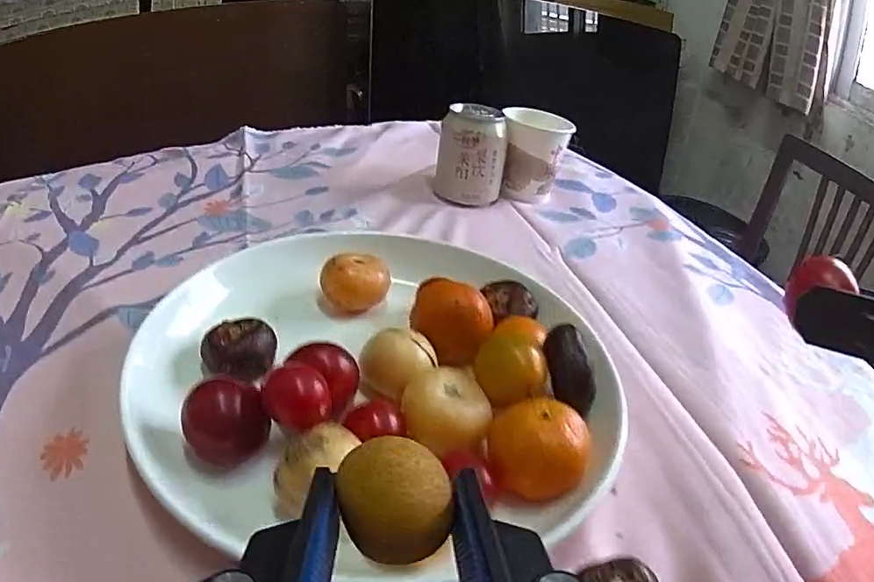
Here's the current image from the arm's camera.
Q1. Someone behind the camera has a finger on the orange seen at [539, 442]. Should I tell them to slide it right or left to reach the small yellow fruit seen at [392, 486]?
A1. left

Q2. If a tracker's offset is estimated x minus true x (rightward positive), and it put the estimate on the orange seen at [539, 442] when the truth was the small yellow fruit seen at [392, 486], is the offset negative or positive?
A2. positive

